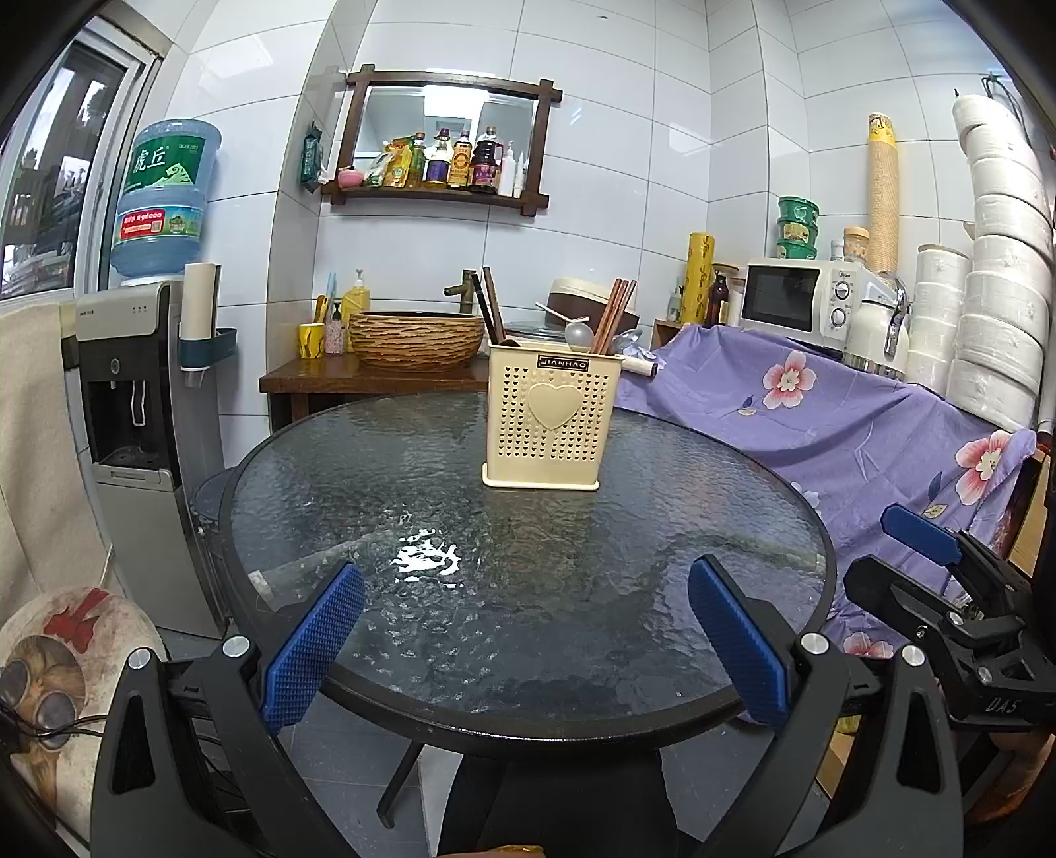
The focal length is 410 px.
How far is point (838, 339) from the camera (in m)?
0.777
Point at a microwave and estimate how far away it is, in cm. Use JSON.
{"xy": [796, 301], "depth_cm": 91.8}
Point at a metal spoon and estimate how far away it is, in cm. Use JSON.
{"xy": [576, 334], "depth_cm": 47.1}
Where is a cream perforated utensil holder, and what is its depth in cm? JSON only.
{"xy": [550, 420], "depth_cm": 42.9}
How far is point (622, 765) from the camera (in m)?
0.215
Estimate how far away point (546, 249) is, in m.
1.331
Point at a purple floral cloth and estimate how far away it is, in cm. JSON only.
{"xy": [825, 423], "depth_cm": 70.0}
